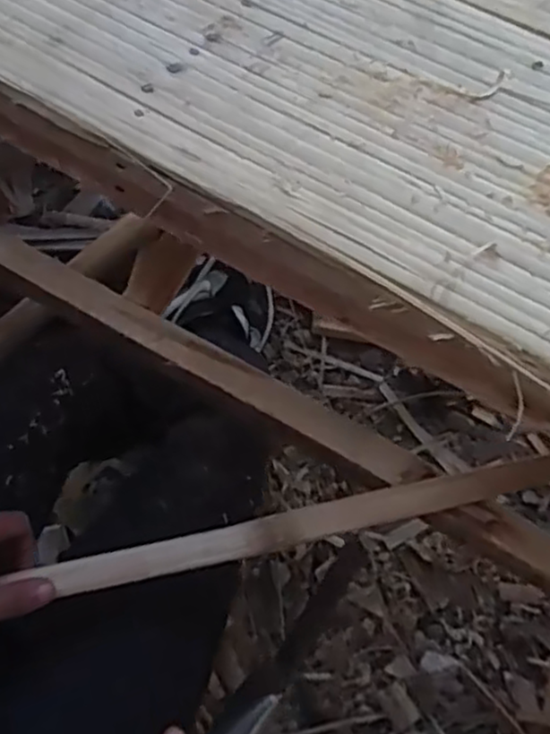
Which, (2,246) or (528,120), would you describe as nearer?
(528,120)

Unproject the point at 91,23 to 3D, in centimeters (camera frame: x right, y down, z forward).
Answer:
(-10.6, -19.9, 36.2)

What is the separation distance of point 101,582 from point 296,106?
1.093 ft

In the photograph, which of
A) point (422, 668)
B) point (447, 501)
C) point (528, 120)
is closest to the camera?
point (528, 120)

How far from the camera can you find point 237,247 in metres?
0.367

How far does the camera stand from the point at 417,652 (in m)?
1.083

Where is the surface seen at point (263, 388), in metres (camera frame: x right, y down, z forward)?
(-0.011, 0.009, 0.535)

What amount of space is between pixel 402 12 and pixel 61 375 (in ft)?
1.457

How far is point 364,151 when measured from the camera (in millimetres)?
359

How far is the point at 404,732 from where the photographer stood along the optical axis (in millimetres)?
1045

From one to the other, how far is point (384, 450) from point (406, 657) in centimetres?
62.3

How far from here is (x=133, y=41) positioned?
1.180ft

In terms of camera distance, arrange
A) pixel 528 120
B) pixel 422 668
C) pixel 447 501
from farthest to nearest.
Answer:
pixel 422 668, pixel 447 501, pixel 528 120

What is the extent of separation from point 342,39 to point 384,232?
0.442 ft

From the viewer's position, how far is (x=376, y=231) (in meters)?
0.342

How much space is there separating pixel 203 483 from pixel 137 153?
0.330 meters

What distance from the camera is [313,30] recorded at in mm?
387

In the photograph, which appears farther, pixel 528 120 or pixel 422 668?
pixel 422 668

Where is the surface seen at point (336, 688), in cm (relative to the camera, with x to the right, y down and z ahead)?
(6.7, 39.4, 106.1)

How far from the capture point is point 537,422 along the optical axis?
1.235 feet

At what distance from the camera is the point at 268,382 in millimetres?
537

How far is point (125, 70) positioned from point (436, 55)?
0.183 m
